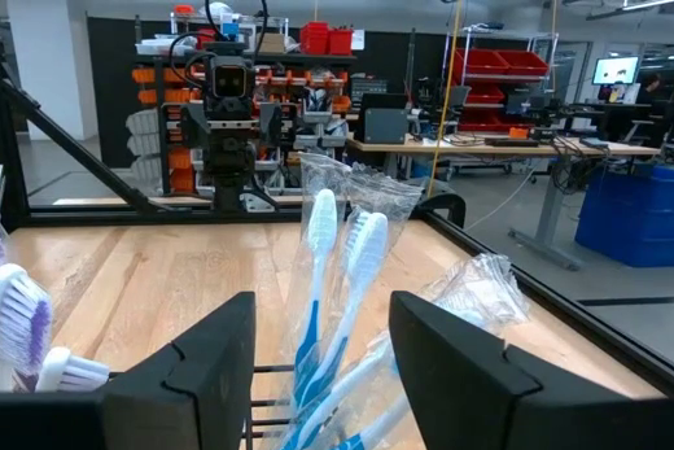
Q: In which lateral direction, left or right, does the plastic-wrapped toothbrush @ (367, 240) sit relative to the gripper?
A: right
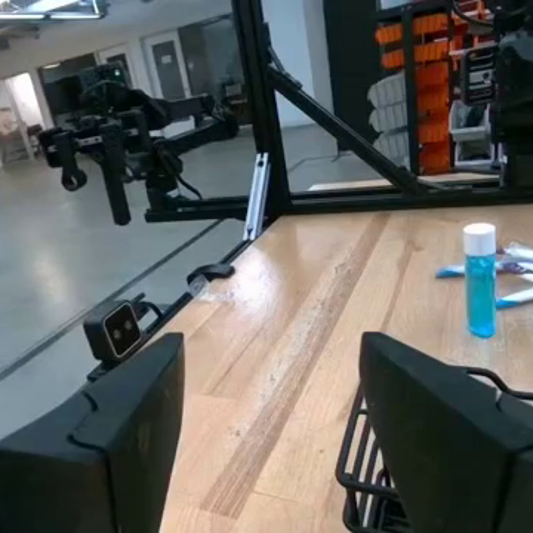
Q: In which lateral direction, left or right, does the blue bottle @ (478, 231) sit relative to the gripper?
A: right
